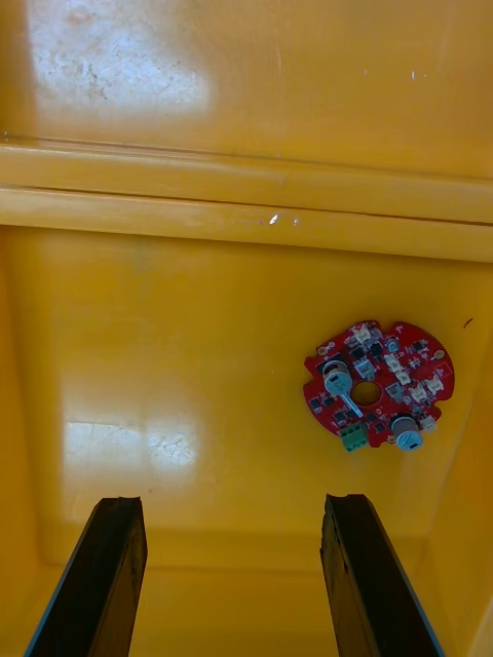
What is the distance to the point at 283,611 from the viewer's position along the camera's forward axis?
1.016ft

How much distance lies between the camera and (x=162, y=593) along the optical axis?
310 mm

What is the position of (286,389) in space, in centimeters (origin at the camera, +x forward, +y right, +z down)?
(26.5, 3.2, 4.6)

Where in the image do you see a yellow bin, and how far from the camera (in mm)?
[205,309], 244 mm

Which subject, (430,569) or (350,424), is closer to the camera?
(350,424)

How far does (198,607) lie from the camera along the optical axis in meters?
0.31

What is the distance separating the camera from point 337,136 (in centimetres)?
21.3

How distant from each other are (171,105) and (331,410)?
205mm

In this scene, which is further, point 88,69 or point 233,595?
point 233,595

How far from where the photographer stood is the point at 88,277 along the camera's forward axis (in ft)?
0.78

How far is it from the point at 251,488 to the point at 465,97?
276mm

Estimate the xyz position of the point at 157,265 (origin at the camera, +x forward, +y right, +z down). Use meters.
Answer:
(0.235, -0.046, -0.031)

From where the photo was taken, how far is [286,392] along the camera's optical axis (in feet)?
0.87

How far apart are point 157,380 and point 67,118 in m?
0.16

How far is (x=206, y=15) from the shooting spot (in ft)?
0.64

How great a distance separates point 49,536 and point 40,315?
18.1cm

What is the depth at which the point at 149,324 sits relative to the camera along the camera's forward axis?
247 millimetres

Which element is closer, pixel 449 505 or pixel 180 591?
pixel 449 505
